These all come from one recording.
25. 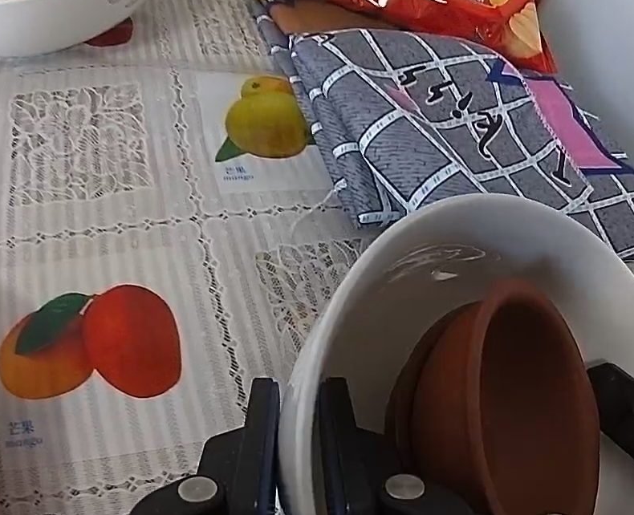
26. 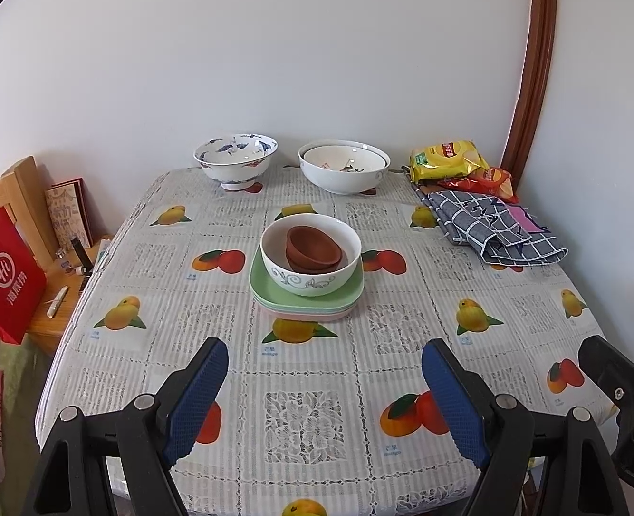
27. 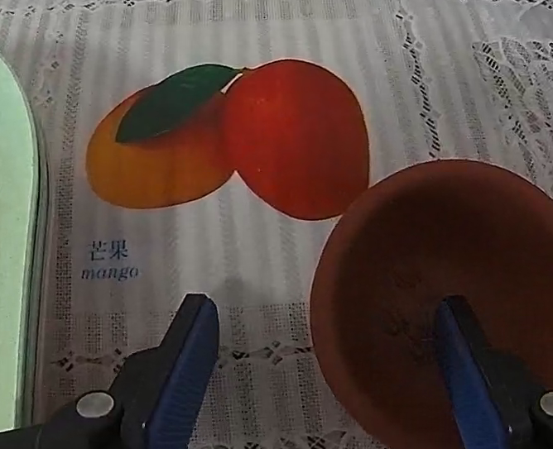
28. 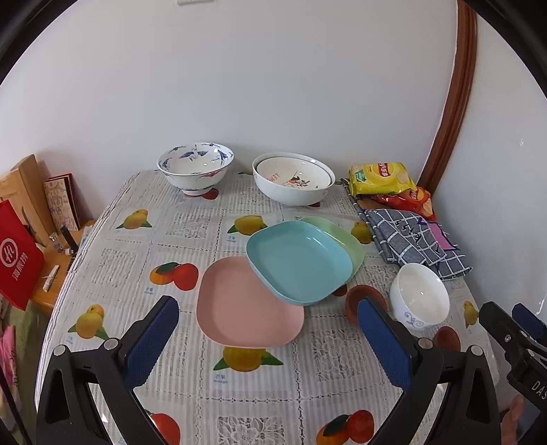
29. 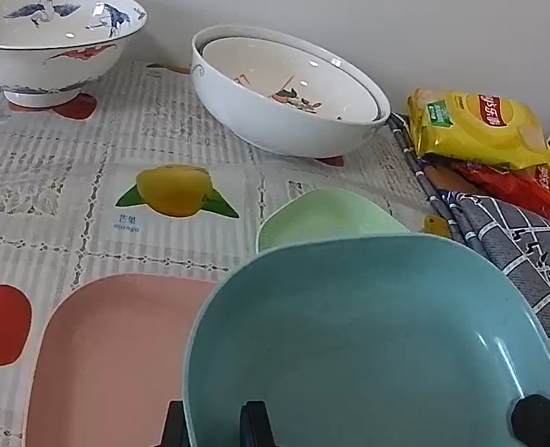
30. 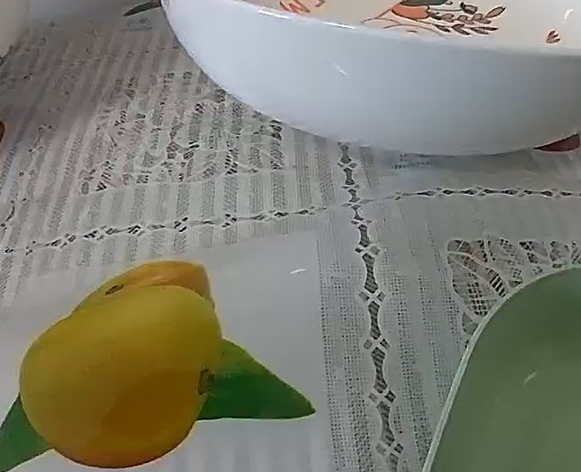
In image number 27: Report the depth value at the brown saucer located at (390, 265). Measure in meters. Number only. 0.120
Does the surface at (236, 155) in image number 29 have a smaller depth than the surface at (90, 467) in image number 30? No
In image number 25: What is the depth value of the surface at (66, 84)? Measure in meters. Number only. 0.256
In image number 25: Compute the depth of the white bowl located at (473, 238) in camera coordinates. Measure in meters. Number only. 0.122
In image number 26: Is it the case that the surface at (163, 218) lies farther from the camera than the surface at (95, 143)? No
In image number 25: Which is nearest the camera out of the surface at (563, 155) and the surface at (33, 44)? surface at (33, 44)
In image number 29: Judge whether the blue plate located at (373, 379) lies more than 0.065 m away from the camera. Yes
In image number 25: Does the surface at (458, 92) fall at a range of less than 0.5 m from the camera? Yes
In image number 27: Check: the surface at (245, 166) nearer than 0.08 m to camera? No
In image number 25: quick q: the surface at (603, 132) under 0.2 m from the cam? No
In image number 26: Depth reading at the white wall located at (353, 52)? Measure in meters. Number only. 0.547
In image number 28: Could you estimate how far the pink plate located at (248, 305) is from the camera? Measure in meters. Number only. 0.289
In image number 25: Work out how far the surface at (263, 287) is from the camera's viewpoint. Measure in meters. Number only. 0.238
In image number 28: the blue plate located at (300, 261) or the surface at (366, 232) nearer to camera blue plate located at (300, 261)
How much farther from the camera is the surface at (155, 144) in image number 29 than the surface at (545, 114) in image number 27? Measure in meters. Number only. 0.200
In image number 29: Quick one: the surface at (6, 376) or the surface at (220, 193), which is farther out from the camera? surface at (220, 193)
